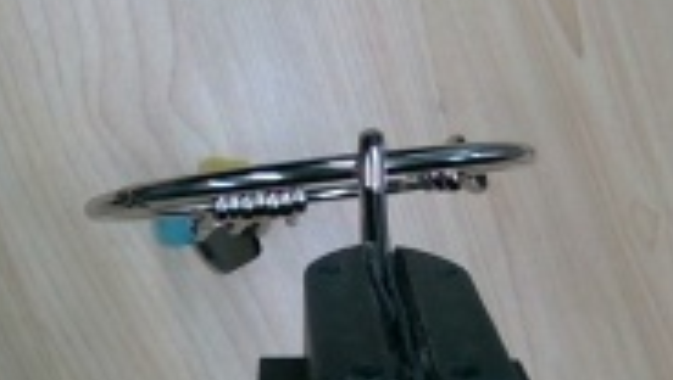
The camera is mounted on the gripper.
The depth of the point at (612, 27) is 331 mm.
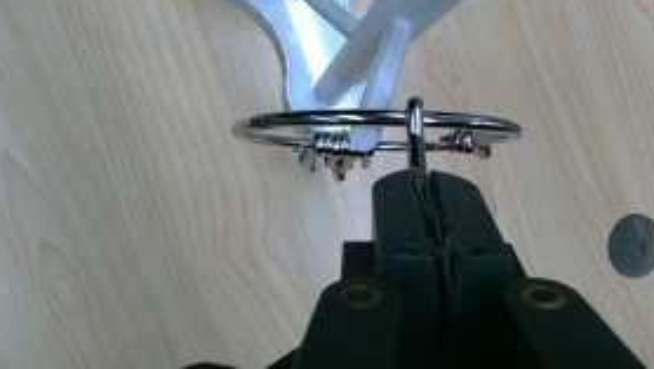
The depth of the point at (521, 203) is 358 mm.
